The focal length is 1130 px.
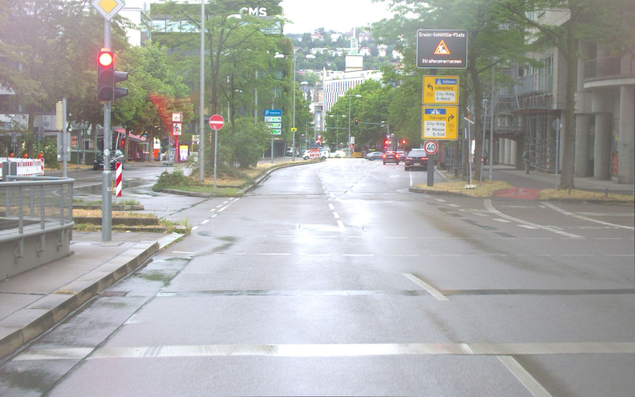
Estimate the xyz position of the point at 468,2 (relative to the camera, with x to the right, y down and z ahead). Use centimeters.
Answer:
(576, -717, 4268)

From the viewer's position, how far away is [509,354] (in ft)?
29.4

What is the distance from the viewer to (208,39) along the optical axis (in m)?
57.3

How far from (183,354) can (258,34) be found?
4587 cm

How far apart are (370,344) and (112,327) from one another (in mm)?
2732

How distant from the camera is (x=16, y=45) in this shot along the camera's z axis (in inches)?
2262

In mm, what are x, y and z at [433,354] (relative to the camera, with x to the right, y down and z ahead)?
(940, 1258, 8996)

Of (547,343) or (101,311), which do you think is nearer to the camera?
(547,343)

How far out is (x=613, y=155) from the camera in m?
58.6

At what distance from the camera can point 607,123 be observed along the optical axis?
5866 centimetres

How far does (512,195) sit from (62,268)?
1209 inches

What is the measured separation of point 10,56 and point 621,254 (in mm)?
46297

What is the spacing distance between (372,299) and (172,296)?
2295 mm

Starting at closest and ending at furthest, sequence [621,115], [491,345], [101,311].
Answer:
[491,345] → [101,311] → [621,115]

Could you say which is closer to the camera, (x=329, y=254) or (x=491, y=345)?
(x=491, y=345)

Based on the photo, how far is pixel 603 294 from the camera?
508 inches

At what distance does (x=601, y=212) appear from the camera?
32587 millimetres

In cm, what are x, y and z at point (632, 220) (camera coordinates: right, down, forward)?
(815, 65, 2911)

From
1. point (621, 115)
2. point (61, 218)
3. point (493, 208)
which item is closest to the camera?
point (61, 218)

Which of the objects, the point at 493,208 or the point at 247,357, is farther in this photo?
the point at 493,208

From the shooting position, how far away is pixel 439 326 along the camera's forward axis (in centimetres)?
1062

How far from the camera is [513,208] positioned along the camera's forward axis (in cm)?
3483

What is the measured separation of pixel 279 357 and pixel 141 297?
4331 mm
